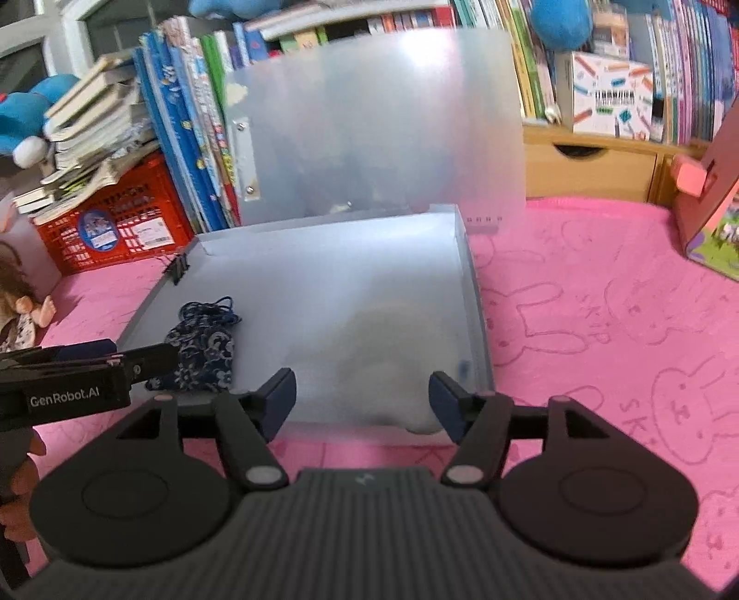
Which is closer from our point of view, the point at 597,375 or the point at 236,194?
the point at 597,375

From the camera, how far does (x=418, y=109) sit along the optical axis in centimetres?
30.9

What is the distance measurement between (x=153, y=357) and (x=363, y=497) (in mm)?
173

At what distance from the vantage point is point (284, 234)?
36.1cm

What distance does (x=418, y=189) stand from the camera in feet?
1.138

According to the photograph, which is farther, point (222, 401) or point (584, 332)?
point (584, 332)

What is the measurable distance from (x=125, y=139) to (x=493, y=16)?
1.510ft

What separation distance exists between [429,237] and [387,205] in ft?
0.200

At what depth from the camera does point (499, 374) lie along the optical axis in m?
0.216

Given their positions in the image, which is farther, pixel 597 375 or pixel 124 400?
pixel 597 375

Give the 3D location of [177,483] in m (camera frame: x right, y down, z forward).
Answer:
(-0.034, 0.035, 0.048)

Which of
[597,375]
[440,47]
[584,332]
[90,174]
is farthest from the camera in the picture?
[90,174]

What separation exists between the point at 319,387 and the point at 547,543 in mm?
203

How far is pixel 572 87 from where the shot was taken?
280 mm

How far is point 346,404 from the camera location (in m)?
0.213

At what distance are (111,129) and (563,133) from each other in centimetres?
55.1

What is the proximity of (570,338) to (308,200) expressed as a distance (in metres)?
0.297

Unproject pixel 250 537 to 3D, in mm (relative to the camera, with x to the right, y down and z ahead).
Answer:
(-17, 36, 40)

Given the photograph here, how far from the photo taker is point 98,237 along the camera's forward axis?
436mm

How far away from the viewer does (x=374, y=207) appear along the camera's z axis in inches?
14.39

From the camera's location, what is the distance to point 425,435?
178mm

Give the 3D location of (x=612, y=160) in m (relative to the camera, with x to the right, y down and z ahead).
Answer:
(0.296, -0.159, 0.311)

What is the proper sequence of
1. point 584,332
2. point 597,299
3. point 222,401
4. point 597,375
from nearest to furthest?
point 222,401, point 597,375, point 584,332, point 597,299
